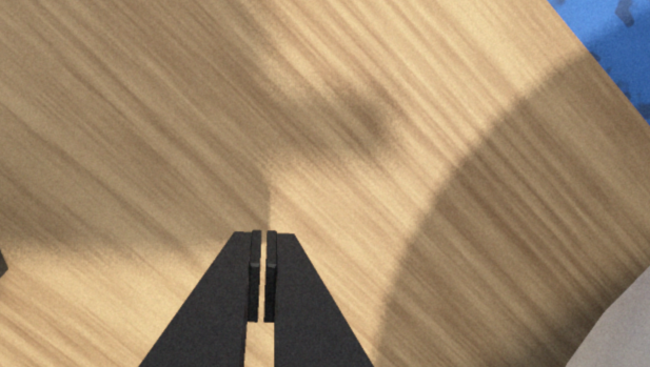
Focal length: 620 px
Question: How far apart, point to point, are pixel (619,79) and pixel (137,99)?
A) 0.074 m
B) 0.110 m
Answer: B)

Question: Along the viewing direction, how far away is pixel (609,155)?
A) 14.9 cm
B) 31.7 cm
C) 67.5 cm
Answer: A)

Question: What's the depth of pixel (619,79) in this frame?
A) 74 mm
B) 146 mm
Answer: B)

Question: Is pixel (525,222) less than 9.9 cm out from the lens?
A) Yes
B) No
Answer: B)

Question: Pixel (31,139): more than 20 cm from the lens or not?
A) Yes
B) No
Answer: B)

